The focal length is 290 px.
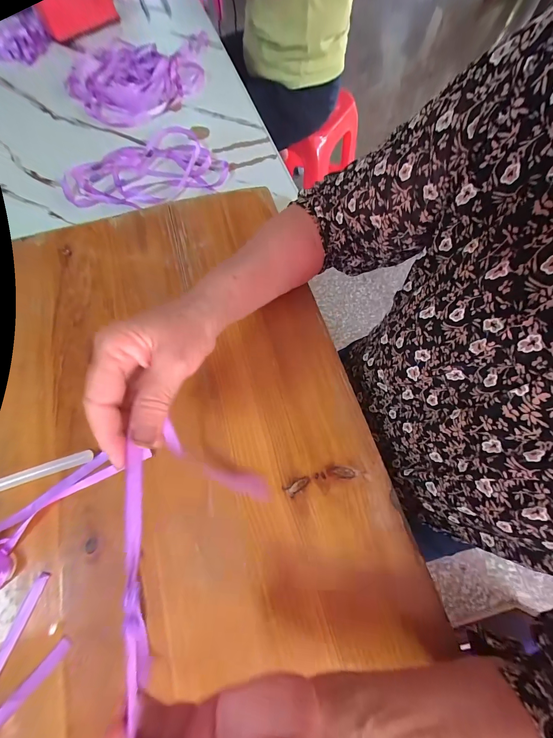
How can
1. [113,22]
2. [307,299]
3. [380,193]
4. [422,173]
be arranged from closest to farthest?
[422,173], [380,193], [307,299], [113,22]

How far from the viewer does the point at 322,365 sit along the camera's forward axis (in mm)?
332

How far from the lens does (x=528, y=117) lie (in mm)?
162

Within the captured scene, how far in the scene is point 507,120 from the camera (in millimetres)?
168

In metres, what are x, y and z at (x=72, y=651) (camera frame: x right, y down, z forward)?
(-0.163, 0.225, 0.235)

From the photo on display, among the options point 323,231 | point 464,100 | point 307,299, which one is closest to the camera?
point 464,100

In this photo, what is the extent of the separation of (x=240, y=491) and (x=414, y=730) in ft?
0.585

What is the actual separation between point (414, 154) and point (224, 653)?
1.332ft

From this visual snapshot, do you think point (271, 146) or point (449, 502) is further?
point (271, 146)

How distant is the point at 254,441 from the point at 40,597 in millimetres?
220

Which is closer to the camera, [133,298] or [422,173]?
[422,173]

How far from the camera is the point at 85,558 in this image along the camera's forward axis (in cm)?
25.8

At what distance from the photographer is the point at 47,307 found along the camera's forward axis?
35.1 cm

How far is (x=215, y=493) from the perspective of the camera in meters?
0.276

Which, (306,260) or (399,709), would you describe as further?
(306,260)

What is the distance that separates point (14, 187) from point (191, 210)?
339 mm

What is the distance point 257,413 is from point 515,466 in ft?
0.690

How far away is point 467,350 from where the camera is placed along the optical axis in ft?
0.693

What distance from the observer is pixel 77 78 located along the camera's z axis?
588 millimetres

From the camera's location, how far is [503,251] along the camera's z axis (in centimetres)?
18.6

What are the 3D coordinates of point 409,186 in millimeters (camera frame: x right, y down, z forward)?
(106, -145, 233)

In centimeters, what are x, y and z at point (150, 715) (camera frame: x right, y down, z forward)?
(-7.0, 19.2, 16.3)

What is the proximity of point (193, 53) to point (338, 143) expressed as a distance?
612 mm
